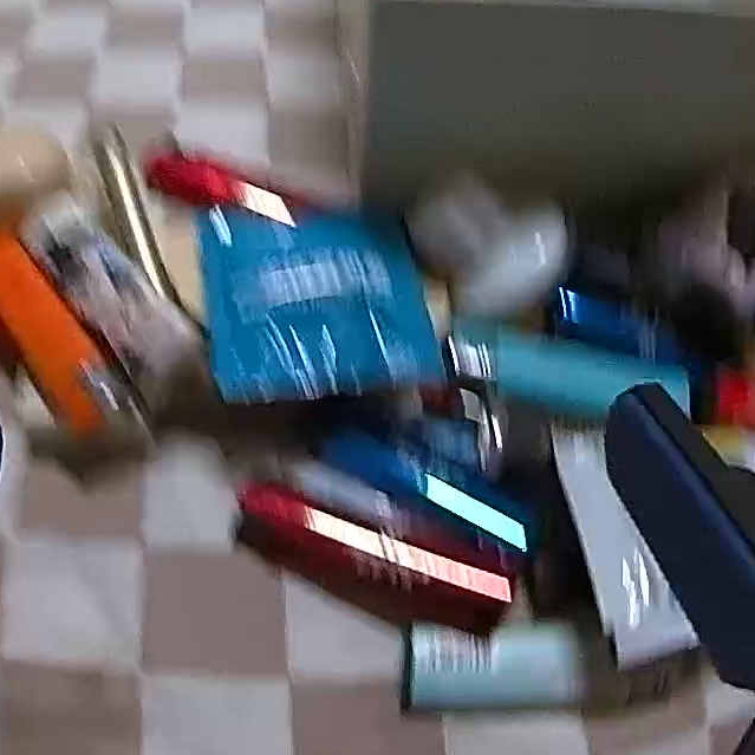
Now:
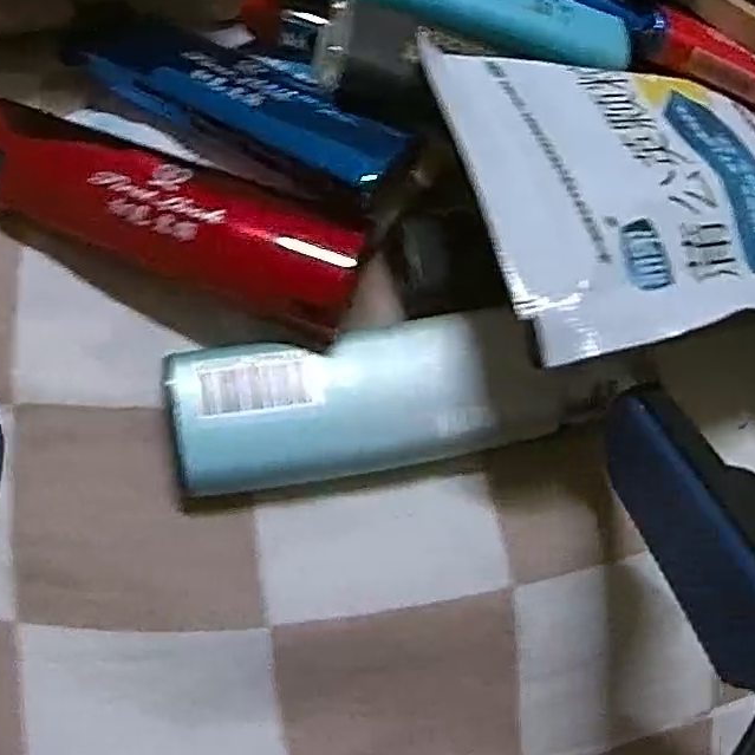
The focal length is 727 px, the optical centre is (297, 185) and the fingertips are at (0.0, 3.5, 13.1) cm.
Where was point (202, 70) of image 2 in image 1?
[402, 450]
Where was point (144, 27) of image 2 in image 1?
[356, 413]
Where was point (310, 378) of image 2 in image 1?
[484, 655]
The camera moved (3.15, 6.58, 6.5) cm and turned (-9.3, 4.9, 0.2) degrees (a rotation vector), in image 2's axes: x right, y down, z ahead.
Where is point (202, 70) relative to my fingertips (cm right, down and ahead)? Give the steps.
Match in image 1: (402, 450)
Lens distortion: too large to triangulate
Depth by eye ~ 13.8 cm
Right of the camera = (x - centre x) * depth / focal length = (202 - 297) * 13.8 / 727 = -1.8 cm
Down from the camera = (y - centre y) * depth / focal length = (70 - 185) * 13.8 / 727 = -2.2 cm
From the fingertips = (right, down, depth) - fingertips = (-1.8, -2.2, 13.8) - (0.0, 3.5, 13.1) = (-1.8, -5.7, 0.7) cm
Between the fingers? no
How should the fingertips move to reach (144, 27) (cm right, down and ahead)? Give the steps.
Match in image 1: (356, 413)
Lens distortion: small
With the camera's turn undone = (356, 413) rotated by (9.3, -4.9, -0.2) degrees = (293, 288)
Parallax in y = 288 - 27 = 261 px
Pixels from centre = 288 - 185 = 103 px
Depth = (focal length * move down - pixels from centre * move ahead) / parallax = (727 * 6.58 - 103 * 6.5) / 261 = (4783.66 - 669.5) / 261 = 4114.16 / 261 = 15.8 cm
Right of the camera = (x - centre x) * depth / focal length = (144 - 297) * 15.8 / 727 = -3.3 cm
Down from the camera = (y - centre y) * depth / focal length = (27 - 185) * 15.8 / 727 = -3.4 cm
From the fingertips = (right, down, depth) - fingertips = (-3.3, -3.4, 15.8) - (0.0, 3.5, 13.1) = (-3.3, -6.9, 2.7) cm
Between the fingers? no
